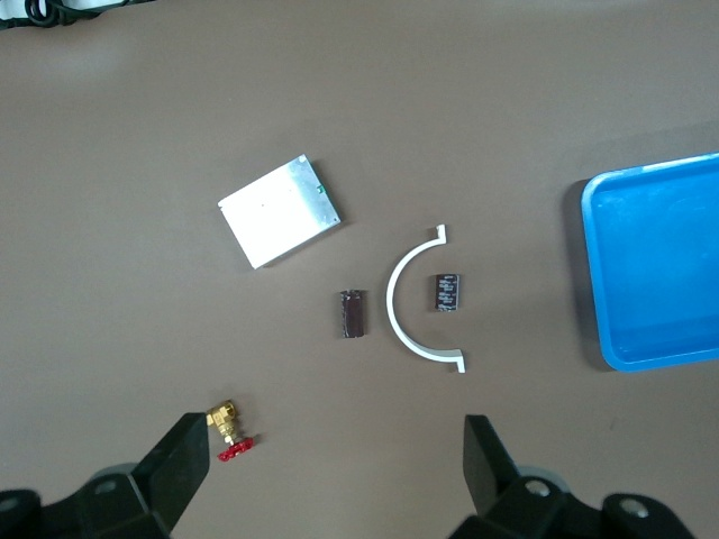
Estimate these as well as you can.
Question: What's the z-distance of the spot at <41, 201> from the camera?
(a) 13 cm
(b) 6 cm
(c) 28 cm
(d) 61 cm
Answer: d

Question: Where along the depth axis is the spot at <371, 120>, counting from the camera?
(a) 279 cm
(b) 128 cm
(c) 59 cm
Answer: c

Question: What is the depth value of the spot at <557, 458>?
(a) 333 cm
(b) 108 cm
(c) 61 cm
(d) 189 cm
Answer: c

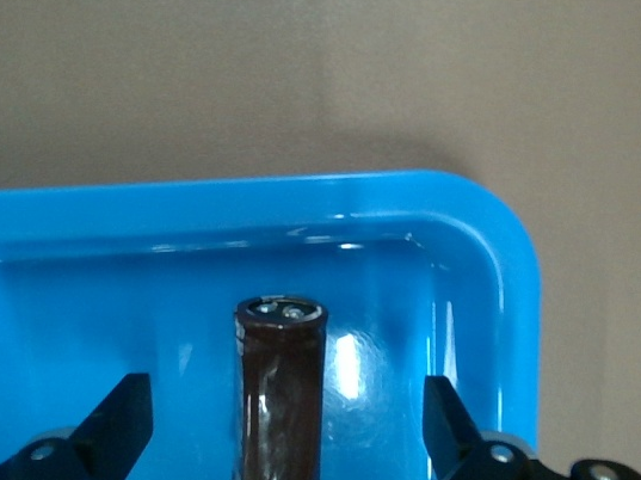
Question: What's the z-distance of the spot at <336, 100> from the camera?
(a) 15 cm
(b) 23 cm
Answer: a

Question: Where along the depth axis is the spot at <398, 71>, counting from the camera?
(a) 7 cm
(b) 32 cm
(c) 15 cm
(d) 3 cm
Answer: c

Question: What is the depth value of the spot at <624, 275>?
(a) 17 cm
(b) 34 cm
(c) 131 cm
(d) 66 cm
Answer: a

